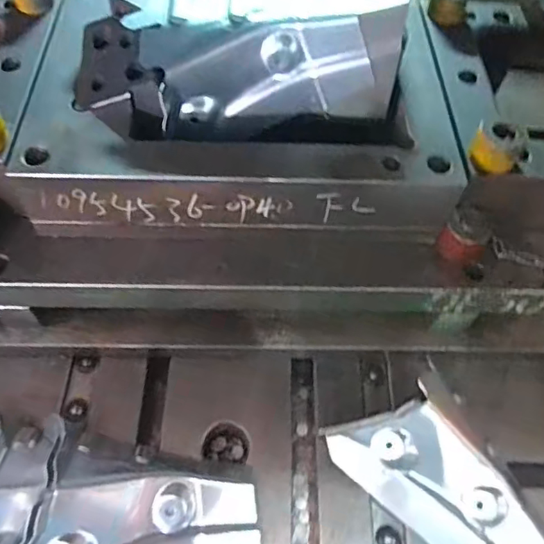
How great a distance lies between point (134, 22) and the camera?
448 mm

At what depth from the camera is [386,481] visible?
1.704 ft

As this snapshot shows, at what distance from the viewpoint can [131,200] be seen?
451 mm

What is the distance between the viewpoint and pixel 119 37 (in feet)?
1.486

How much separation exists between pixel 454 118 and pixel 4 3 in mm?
476

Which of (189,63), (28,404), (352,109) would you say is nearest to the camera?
(189,63)

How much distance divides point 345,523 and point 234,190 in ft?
1.023

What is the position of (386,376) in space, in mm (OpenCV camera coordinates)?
(119, 107, 572)

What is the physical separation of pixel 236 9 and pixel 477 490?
47.7 centimetres

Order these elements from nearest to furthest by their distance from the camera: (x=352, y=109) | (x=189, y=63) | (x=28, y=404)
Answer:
(x=189, y=63) → (x=352, y=109) → (x=28, y=404)

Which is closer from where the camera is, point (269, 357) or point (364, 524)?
point (364, 524)

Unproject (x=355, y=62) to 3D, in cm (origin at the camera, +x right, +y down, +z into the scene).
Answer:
(7.3, -18.3, 45.7)

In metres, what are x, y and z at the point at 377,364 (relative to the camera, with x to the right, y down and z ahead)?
(0.110, 0.096, 0.578)

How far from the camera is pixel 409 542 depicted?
502 millimetres

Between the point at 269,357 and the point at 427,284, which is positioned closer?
the point at 427,284

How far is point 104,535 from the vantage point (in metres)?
0.455

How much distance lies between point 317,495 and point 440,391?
0.501 ft

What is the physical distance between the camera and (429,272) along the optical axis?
1.654 feet

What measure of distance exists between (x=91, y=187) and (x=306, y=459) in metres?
0.341

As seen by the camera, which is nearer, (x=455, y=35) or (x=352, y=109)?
(x=352, y=109)

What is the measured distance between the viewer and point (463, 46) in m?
0.552

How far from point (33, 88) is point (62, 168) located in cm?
11.3

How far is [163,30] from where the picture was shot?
0.440 meters
